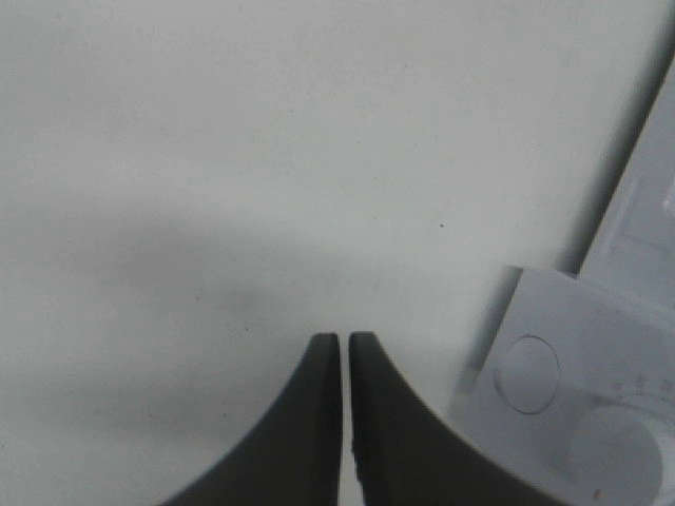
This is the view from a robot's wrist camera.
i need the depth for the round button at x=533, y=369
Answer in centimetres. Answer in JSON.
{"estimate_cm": 23.3}
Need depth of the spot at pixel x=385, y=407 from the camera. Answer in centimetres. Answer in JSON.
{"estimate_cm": 8.6}
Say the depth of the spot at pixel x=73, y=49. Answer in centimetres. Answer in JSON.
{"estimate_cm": 18.1}
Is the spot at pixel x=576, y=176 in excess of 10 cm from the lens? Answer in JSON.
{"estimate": true}
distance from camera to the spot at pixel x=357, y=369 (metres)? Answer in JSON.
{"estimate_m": 0.101}
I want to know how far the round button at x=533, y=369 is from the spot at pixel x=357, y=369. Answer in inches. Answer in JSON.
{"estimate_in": 6.2}
